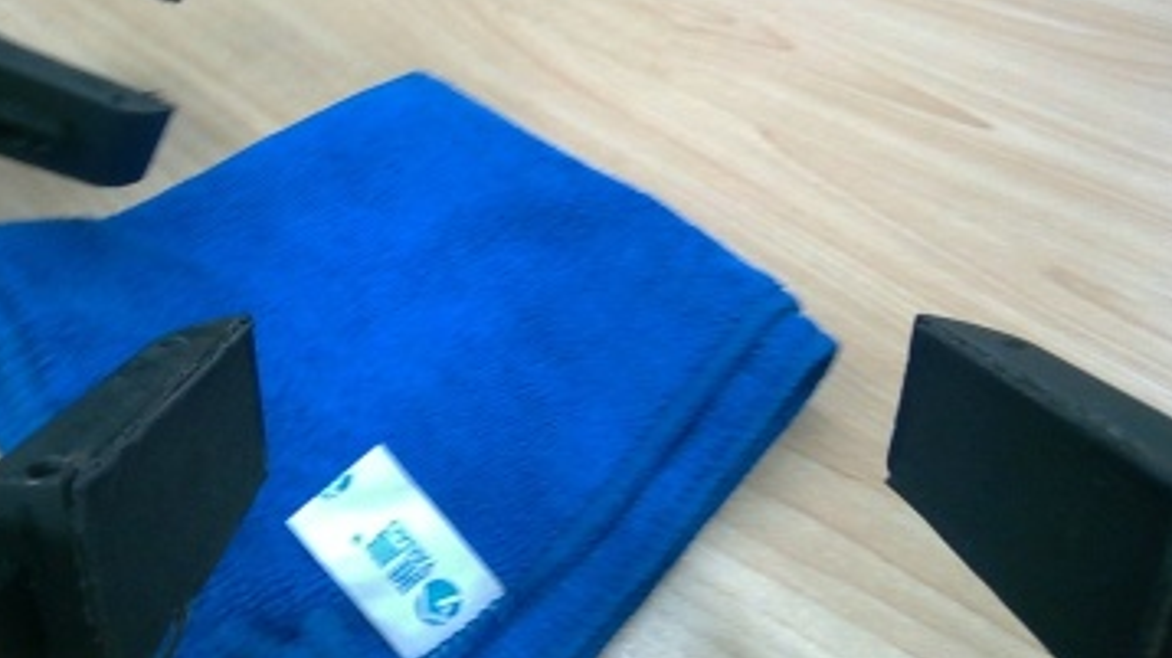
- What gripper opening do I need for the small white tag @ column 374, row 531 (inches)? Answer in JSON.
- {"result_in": 0.9}
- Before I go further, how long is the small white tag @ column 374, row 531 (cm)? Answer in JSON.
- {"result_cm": 3.8}
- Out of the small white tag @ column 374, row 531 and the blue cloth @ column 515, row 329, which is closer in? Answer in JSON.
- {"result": "small white tag"}
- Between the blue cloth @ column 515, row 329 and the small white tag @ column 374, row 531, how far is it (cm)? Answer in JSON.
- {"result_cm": 5.5}
